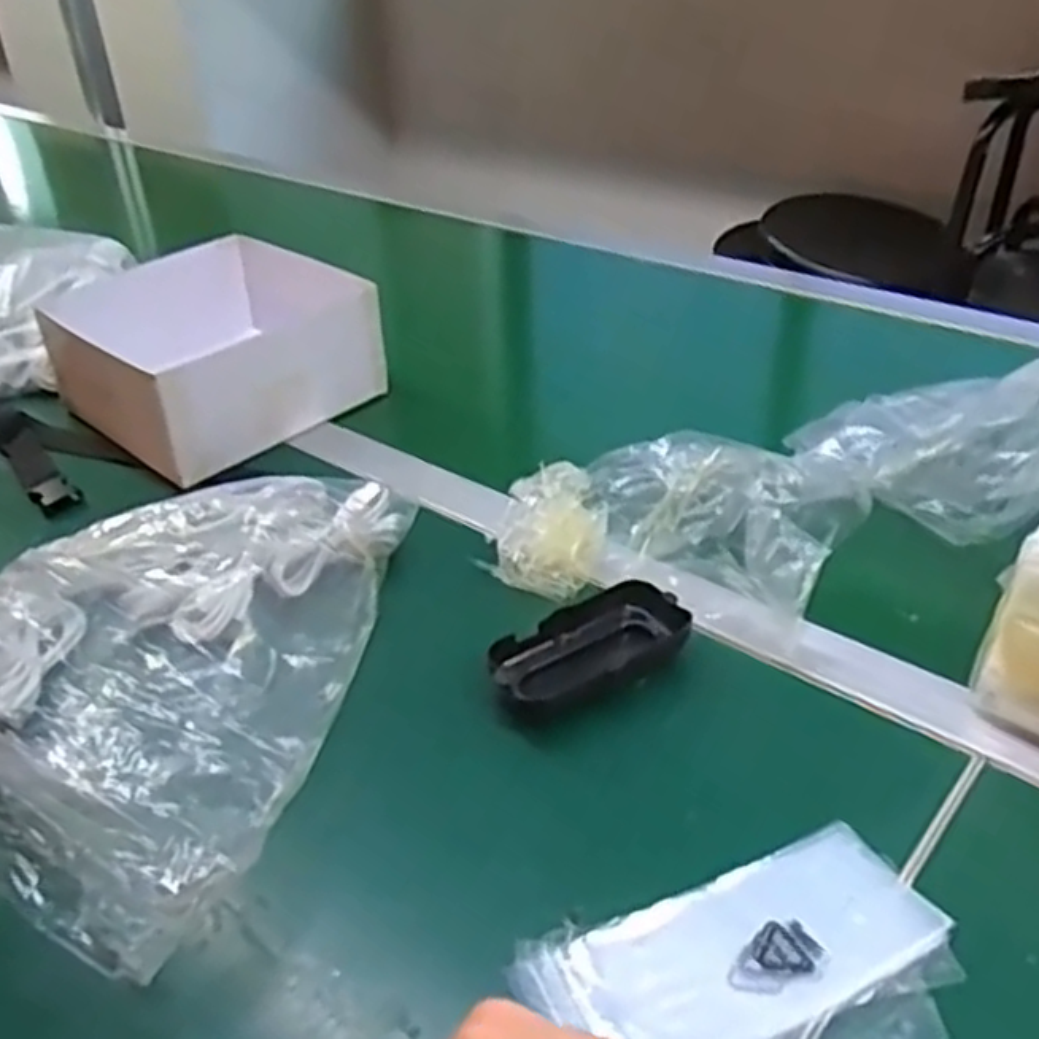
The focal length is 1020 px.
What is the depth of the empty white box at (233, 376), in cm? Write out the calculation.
Edges: (63, 401), (377, 288)
Physical size ≈ 27.1 cm
Size in the image = √((377 − 63)² + (401 − 288)²) = 334 px
Distance from the camera = focal length × physical size / size in the image = 1020 × 27.1 / 334 = 82.8 cm
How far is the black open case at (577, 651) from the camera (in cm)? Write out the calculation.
Edges: (500, 701), (688, 610)
Physical size ≈ 11.4 cm
Size in the image = √((688 − 500)² + (701 − 610)²) = 209 px
Distance from the camera = focal length × physical size / size in the image = 1020 × 11.4 / 209 = 55.6 cm
